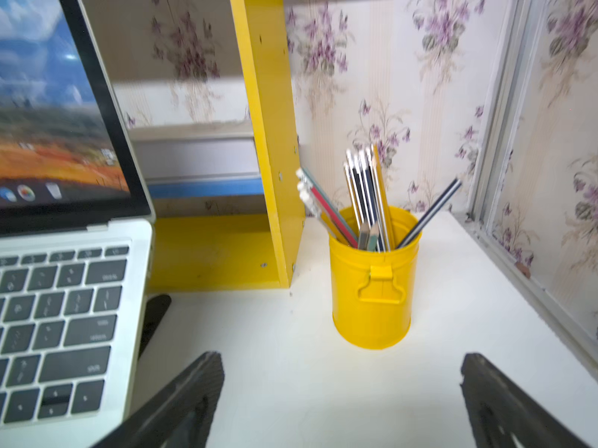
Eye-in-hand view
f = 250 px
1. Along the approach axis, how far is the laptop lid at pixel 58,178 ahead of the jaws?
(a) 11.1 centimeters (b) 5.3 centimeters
a
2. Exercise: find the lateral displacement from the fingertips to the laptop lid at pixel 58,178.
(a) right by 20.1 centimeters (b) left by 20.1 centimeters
b
